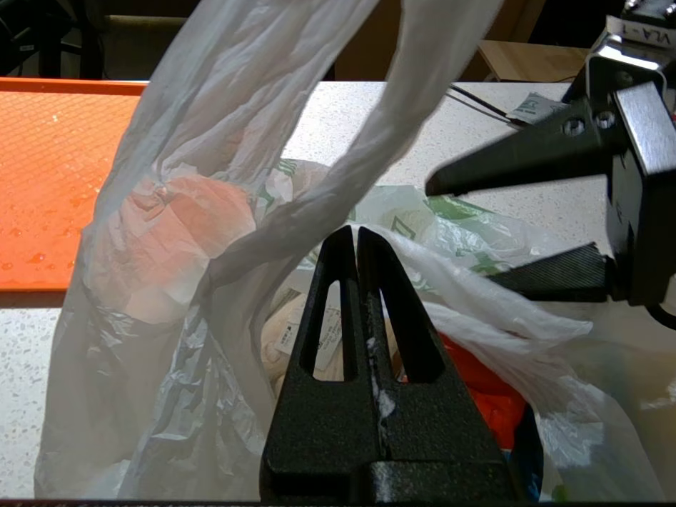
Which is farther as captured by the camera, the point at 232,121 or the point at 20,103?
the point at 20,103

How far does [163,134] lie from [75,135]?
1.262ft

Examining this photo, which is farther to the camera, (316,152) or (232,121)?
(316,152)

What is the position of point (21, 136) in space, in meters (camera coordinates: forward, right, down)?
(0.478, -0.343, -0.127)

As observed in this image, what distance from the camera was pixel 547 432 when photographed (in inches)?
10.64

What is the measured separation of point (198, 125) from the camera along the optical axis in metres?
0.183

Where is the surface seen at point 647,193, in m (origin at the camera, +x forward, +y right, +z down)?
(0.167, 0.110, -0.021)

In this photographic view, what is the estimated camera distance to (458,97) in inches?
25.66

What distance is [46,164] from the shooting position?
457 mm

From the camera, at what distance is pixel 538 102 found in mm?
651

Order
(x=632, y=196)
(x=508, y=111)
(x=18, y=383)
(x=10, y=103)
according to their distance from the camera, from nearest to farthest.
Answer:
(x=632, y=196)
(x=18, y=383)
(x=10, y=103)
(x=508, y=111)

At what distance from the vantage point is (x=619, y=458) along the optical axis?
0.262 m

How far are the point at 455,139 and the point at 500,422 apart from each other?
0.401m

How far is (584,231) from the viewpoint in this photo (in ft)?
1.662

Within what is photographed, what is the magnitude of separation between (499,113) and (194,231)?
558mm

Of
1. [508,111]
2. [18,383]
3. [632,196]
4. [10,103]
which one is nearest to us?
[632,196]

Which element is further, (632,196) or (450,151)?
(450,151)

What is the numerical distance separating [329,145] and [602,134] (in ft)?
1.284

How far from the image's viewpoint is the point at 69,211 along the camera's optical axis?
0.422 m

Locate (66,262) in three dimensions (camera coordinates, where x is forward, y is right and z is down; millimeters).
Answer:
(386, -236, 8)

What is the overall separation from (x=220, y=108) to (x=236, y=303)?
0.078m

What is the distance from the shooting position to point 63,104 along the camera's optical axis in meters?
0.521

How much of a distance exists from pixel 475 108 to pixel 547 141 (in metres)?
0.483
